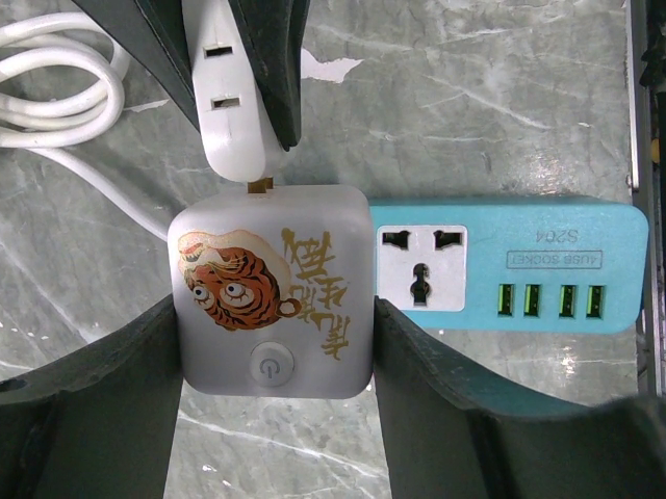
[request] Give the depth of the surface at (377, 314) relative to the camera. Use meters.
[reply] 0.135 m.
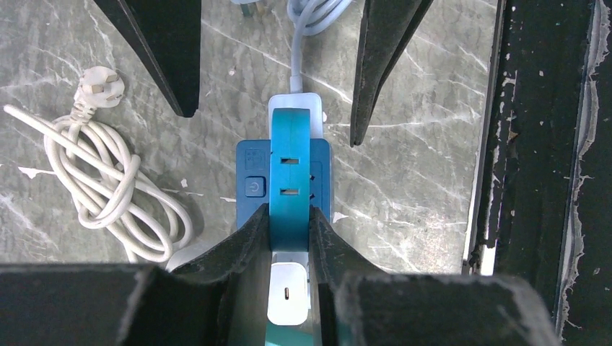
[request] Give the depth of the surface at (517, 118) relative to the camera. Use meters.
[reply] 0.259 m.
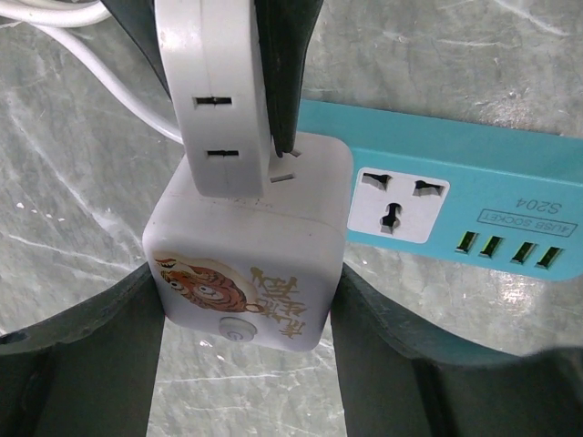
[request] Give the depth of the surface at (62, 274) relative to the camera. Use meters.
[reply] 0.244 m.
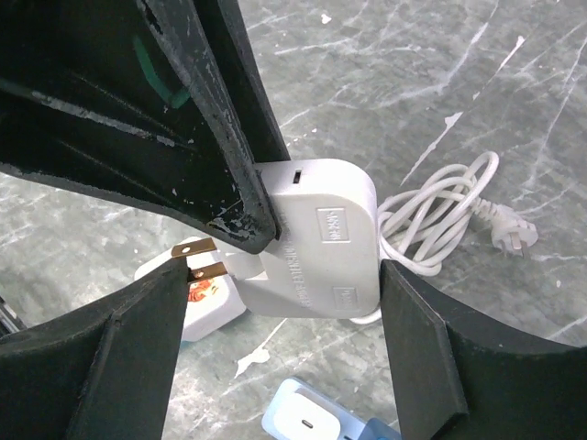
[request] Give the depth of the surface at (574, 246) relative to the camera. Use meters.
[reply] 0.348 m.
